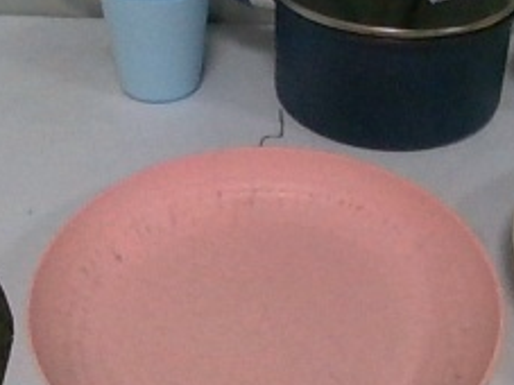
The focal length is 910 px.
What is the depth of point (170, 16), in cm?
59.7
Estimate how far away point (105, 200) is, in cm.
49.2
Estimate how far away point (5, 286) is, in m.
0.477
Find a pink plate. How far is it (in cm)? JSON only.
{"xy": [263, 320], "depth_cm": 45.4}
